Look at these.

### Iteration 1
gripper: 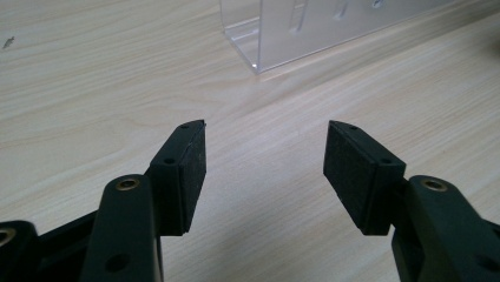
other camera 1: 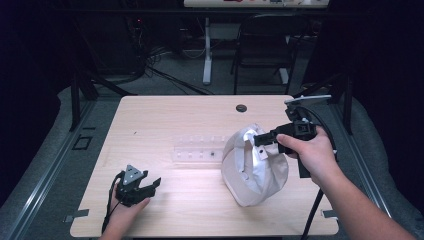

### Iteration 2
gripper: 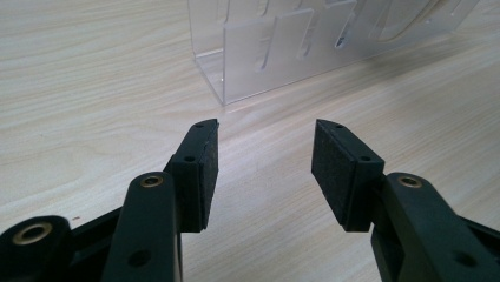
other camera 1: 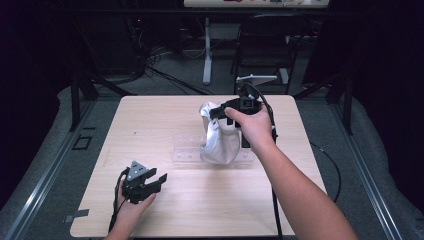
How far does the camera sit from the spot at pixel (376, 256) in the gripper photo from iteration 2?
Approximately 7.4 centimeters.
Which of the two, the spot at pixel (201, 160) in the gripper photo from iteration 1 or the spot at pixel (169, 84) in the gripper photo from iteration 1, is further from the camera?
The spot at pixel (169, 84) in the gripper photo from iteration 1.
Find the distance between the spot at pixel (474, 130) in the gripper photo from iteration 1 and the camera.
Approximately 17.2 centimeters.
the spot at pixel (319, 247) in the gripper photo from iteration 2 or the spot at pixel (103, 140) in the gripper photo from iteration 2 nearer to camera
The spot at pixel (319, 247) in the gripper photo from iteration 2.
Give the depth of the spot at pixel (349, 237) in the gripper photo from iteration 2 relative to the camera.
Approximately 15.4 centimeters.
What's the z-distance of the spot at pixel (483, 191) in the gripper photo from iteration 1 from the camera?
Approximately 14.8 centimeters.
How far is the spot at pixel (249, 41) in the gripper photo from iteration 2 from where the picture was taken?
Approximately 16.4 centimeters.
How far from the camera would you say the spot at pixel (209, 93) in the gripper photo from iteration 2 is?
Approximately 21.0 centimeters.
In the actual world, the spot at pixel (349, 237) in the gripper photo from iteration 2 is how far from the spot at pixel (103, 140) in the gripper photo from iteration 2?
Approximately 17.4 centimeters.
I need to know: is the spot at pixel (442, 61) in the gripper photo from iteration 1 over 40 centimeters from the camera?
No.
